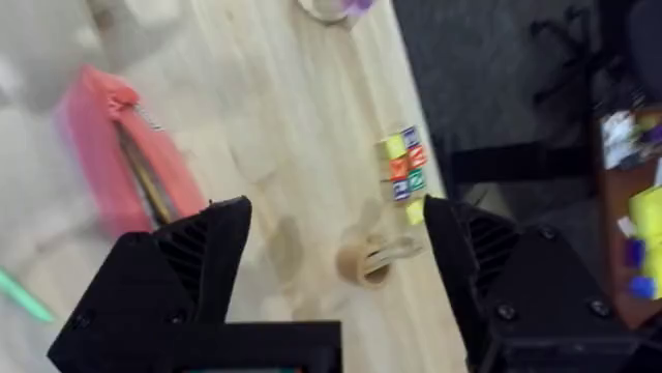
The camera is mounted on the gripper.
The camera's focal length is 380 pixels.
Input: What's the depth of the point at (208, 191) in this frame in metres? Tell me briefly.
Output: That's 0.450 meters.
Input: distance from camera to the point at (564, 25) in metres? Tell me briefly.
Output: The point at (564, 25) sits about 2.390 meters away.
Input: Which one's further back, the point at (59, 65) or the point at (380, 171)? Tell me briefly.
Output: The point at (380, 171) is deeper.
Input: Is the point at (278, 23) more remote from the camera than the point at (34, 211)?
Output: yes
